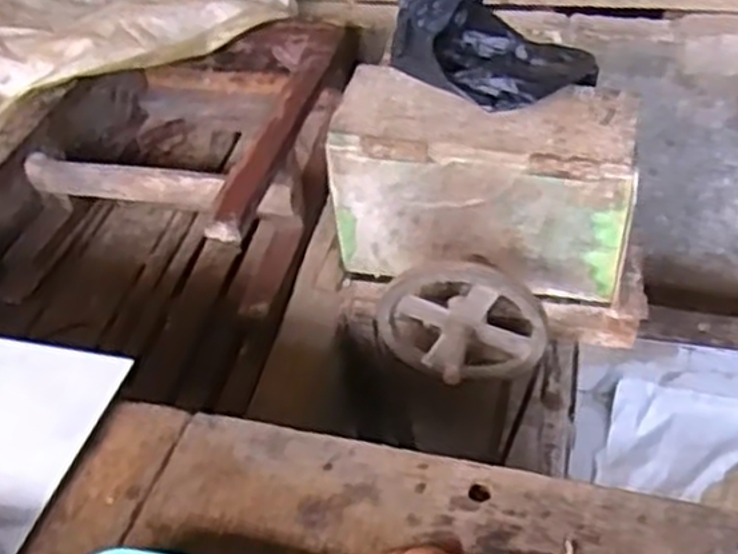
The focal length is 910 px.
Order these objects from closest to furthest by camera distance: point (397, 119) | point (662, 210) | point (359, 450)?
point (359, 450) < point (397, 119) < point (662, 210)

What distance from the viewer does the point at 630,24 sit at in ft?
5.57

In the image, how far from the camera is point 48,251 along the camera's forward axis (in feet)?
5.03

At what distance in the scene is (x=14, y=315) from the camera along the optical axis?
59.06 inches

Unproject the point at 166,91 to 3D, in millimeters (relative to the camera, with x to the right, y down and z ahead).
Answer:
(-380, -354, 1778)

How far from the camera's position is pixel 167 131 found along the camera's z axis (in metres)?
1.78

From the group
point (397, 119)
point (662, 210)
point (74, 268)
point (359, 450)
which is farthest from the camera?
point (662, 210)

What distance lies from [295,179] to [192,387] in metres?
0.35

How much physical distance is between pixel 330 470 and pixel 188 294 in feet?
2.49

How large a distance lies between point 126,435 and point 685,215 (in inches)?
58.52

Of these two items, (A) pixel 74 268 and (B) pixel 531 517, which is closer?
(B) pixel 531 517

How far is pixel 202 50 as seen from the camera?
5.269 feet

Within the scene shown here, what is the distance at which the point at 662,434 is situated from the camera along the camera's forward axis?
172.3 centimetres

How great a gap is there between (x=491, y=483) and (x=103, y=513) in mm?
330

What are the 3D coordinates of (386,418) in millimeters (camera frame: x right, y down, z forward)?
(27, 197, 1290)

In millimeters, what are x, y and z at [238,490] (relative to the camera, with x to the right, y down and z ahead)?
(-110, 183, 815)

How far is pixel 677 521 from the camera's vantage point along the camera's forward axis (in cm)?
73.6

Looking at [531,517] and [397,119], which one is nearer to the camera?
[531,517]

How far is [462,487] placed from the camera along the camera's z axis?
2.587 ft

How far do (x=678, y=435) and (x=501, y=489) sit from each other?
3.472 feet

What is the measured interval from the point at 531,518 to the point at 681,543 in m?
0.12

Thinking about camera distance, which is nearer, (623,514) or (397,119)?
(623,514)

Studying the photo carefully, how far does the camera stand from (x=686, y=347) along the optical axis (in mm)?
1653
